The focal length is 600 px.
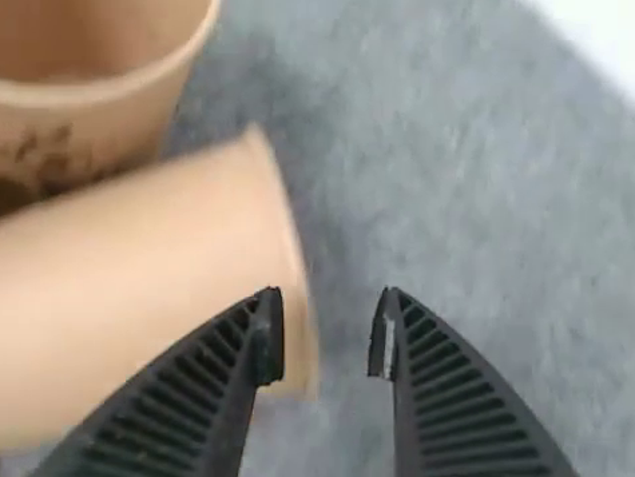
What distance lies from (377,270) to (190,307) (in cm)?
8.9

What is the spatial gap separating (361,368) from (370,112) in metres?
0.105

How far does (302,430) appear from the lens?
7.73 inches

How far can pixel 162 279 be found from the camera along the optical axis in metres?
0.152

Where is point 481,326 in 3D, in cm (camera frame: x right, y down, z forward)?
(6.1, 3.3, 22.5)

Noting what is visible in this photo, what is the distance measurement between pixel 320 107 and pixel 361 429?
4.88 inches

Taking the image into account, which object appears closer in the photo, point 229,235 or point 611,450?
point 229,235

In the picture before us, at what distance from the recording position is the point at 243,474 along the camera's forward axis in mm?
188

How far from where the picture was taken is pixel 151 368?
0.335ft

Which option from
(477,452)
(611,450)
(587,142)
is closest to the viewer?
(477,452)

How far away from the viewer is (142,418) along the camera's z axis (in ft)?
0.300

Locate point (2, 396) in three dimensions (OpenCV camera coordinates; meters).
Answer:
(-0.075, 0.038, 0.148)

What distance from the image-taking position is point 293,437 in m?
0.195

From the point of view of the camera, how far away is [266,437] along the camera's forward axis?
0.634ft

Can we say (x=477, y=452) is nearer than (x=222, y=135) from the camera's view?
Yes

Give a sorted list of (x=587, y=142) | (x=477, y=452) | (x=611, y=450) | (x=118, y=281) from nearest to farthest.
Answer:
(x=477, y=452)
(x=118, y=281)
(x=611, y=450)
(x=587, y=142)

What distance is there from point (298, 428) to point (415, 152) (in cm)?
11.7

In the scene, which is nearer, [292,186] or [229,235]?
[229,235]

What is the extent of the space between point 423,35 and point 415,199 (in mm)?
87

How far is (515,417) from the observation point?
93mm

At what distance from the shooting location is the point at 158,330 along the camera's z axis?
15.0 cm

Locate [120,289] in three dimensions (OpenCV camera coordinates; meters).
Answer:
(-0.049, 0.013, 0.152)

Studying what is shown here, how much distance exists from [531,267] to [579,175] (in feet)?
0.182
